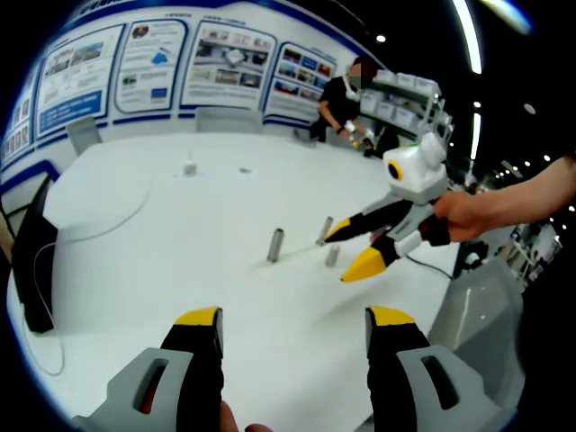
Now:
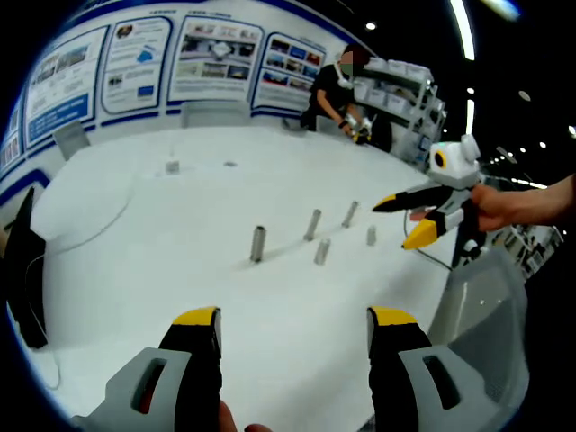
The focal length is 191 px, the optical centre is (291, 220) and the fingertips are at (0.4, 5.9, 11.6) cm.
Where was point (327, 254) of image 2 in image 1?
[337, 259]
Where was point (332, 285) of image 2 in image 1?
[340, 289]
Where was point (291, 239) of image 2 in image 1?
[304, 243]
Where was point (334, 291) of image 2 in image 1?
[342, 294]
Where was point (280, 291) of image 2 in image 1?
[294, 290]
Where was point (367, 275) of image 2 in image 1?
[373, 281]
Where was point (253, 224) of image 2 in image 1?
[272, 227]
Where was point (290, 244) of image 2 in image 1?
[303, 247]
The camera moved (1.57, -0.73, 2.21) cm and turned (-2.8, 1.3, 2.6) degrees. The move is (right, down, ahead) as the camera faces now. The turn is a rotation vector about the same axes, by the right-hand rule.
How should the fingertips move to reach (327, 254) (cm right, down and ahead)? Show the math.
Match in image 1: (337, 259)
Lens distortion: small
Corrected for the turn = (337, 259) rotated by (2.8, -1.3, -2.6) degrees = (334, 247)
Disparity in x = 334 − 327 = 7 px, too small to triangulate
Estimated depth ≈ 30.8 cm
Right of the camera ≈ 6.0 cm
Down from the camera ≈ 5.6 cm
From the fingertips = (right, down, depth) − fingertips = (6.0, 5.6, 30.8) − (0.4, 5.9, 11.6) = (5.6, -0.3, 19.2) cm
If I closed now, would that point be between the fingertips? no
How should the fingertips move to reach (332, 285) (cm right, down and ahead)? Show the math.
Match in image 1: (340, 289)
Lens distortion: too large to triangulate
Estimated depth ≈ 25.8 cm
Right of the camera ≈ 5.9 cm
Down from the camera ≈ 9.4 cm
From the fingertips = (right, down, depth) − fingertips = (5.9, 9.4, 25.8) − (0.4, 5.9, 11.6) = (5.5, 3.5, 14.2) cm
If I closed now, would that point be between the fingertips? no
